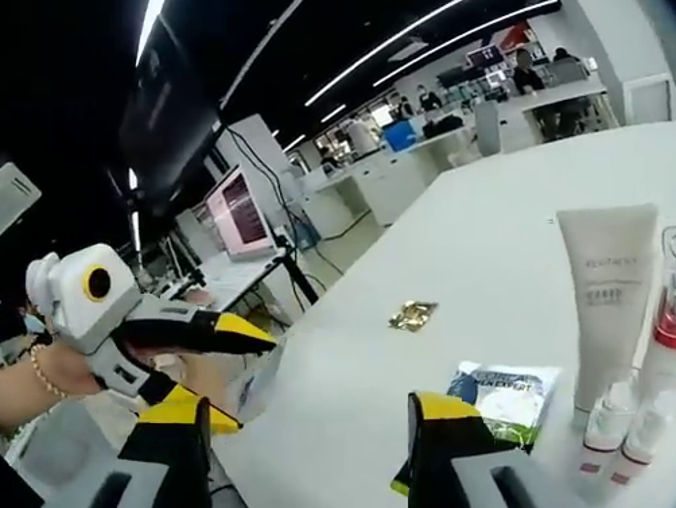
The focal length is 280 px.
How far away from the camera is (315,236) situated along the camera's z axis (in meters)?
4.185

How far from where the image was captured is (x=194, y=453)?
0.064m

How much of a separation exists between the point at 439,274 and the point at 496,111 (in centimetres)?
171.5

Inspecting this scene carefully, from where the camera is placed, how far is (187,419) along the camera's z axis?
0.254ft

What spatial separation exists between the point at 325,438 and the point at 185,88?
2.202 ft

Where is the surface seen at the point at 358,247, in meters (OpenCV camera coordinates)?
(0.233, -0.076, 3.179)

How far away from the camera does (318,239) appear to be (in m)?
4.198

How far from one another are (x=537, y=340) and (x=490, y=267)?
0.184 metres

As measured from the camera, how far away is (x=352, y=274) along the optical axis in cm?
70.4

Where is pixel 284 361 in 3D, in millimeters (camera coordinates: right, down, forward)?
(-97, 202, 501)

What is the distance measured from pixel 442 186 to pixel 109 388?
1023 mm

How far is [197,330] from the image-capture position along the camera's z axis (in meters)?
0.194

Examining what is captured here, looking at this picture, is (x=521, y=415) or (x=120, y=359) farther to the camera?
(x=521, y=415)

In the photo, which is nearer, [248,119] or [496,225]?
[496,225]

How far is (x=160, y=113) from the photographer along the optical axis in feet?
1.811

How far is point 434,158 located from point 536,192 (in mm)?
2404

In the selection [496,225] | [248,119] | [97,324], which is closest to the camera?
[97,324]

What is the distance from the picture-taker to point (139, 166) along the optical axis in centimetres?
78.9

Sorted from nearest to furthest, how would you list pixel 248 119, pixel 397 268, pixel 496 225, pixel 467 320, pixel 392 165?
1. pixel 467 320
2. pixel 496 225
3. pixel 397 268
4. pixel 392 165
5. pixel 248 119

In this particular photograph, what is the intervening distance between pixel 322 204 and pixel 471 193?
125.67 inches

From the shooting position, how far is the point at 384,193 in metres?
2.959

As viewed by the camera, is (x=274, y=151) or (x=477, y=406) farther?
(x=274, y=151)

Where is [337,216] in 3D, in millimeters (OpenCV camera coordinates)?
(-6, -526, 3956)
